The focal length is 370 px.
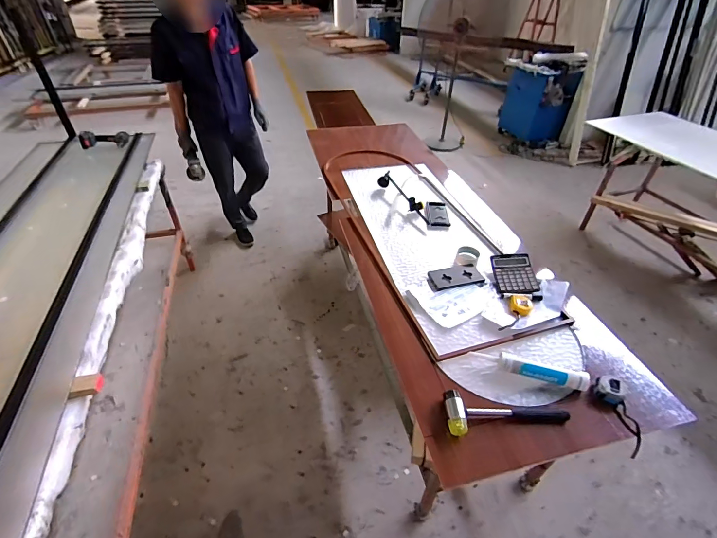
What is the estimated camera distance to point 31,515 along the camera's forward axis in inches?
28.72

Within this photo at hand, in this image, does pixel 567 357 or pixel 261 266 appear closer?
pixel 567 357

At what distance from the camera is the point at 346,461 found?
5.175ft

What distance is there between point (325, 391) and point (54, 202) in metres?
1.460

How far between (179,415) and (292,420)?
0.534m

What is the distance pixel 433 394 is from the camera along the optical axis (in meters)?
0.934

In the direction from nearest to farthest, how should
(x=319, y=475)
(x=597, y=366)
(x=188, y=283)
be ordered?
(x=597, y=366) → (x=319, y=475) → (x=188, y=283)

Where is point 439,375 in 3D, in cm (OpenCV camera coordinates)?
(21.7, 28.6, 99.0)

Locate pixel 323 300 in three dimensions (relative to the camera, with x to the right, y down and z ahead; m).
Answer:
(-0.226, 0.207, 2.387)

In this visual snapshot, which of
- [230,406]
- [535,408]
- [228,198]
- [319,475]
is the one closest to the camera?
[535,408]

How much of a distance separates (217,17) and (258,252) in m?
1.437

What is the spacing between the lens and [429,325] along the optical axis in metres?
1.126

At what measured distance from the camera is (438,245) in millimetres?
1470

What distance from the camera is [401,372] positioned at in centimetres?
100.4

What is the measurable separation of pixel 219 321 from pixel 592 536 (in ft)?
6.634

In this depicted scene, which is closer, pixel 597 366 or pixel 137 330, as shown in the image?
pixel 597 366

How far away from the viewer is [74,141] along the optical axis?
198.5 centimetres

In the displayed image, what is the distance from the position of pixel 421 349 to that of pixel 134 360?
5.564 feet

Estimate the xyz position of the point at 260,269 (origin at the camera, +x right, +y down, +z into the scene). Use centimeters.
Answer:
(-68.7, 0.2, 259.1)

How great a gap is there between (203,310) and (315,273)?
763 millimetres

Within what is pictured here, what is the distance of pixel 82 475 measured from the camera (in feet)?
4.909

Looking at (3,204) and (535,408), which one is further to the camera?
(3,204)

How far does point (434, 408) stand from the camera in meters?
0.909
